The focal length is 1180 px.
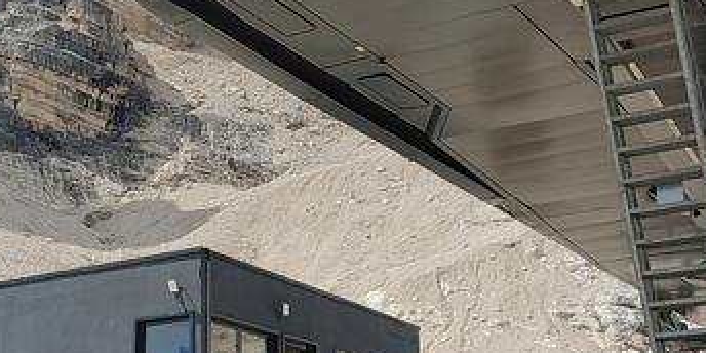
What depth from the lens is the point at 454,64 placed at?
10.1m

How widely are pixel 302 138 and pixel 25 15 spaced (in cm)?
1835

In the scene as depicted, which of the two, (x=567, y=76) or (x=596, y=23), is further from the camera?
(x=567, y=76)

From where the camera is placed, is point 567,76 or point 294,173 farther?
point 294,173

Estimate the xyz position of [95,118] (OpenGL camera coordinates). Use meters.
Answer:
(-14.87, 3.37, -67.30)

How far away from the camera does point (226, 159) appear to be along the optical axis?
223ft

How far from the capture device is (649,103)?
392 inches

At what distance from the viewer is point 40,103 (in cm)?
6512

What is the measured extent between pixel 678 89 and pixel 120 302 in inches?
305

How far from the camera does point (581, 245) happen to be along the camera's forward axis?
666 inches

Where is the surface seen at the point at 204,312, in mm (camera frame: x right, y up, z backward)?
(-1822, -1666, -14426)

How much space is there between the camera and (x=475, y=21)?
925 cm

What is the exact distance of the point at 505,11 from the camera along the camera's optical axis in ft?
29.8

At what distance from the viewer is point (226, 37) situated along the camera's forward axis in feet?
31.0

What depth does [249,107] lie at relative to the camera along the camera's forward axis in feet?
248

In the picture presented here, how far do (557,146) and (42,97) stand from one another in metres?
56.5

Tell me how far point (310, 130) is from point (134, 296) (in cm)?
5878

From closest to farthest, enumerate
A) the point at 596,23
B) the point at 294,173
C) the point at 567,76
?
the point at 596,23, the point at 567,76, the point at 294,173

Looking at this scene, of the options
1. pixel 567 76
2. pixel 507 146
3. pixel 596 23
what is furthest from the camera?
pixel 507 146

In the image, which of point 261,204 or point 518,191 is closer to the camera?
point 518,191

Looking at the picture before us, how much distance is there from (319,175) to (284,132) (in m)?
17.6

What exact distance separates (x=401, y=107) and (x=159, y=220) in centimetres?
4914

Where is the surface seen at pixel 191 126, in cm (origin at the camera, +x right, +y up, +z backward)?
(-961, 299, -6996)
